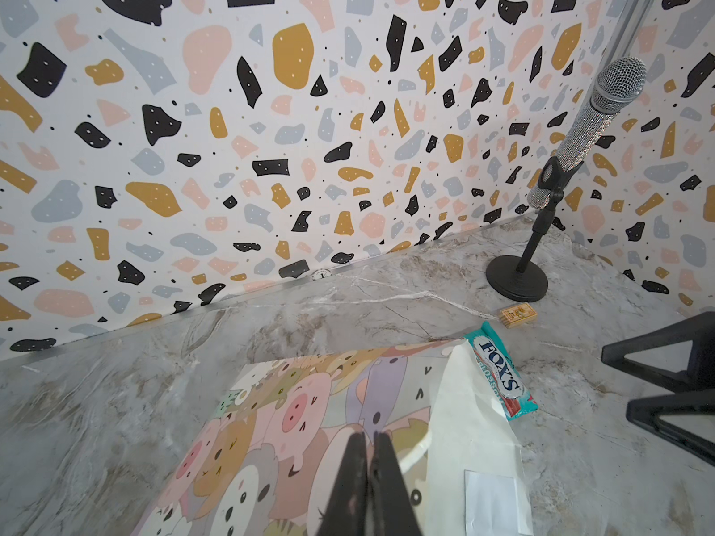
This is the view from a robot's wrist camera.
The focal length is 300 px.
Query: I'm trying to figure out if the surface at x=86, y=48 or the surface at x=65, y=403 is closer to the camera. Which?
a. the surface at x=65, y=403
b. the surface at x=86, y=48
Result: b
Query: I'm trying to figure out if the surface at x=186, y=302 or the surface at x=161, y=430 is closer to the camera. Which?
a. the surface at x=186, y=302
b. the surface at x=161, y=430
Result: b
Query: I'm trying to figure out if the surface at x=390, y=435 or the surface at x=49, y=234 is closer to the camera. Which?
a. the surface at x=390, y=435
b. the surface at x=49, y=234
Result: a
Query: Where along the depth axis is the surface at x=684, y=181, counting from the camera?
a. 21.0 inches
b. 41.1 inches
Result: a
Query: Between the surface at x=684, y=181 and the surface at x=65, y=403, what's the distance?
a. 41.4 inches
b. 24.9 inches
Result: a
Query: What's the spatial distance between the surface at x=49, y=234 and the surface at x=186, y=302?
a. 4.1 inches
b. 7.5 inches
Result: b
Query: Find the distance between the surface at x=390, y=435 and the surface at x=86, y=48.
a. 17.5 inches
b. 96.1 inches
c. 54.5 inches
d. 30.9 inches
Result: a
